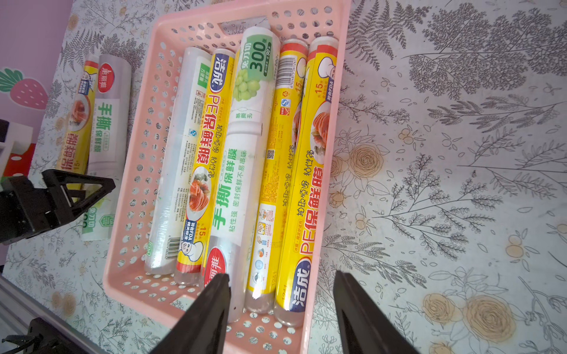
Do I correct left or right to get aligned with the pink basket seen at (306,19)?
(A) right
(B) left
(A)
How far in front of the end effector tip, along its axis, is the pink basket?
(A) 18.2 inches
(B) 8.3 inches
(C) 5.6 inches
(D) 12.3 inches
(B)
